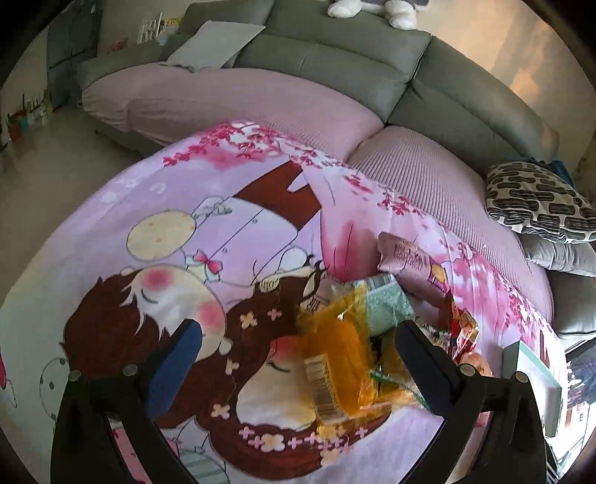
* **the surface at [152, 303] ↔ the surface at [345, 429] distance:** 17.7 centimetres
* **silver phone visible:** no
